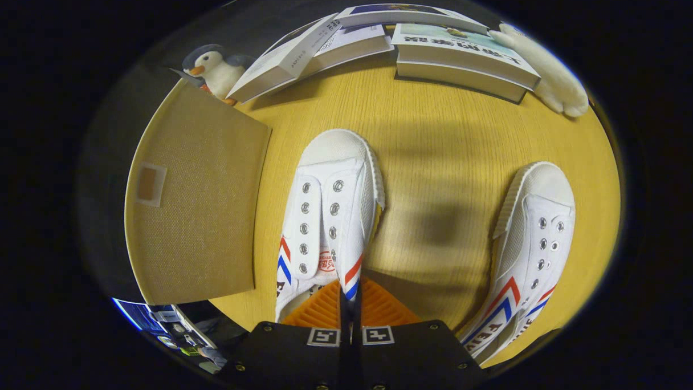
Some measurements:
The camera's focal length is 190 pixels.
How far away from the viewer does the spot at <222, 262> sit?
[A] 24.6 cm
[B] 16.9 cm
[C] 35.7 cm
B
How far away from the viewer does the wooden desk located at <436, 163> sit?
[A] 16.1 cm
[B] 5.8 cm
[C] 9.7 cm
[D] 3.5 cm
A
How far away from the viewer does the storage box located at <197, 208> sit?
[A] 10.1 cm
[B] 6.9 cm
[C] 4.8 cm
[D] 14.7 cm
D
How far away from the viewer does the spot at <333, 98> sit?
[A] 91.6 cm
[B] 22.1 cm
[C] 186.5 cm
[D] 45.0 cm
B
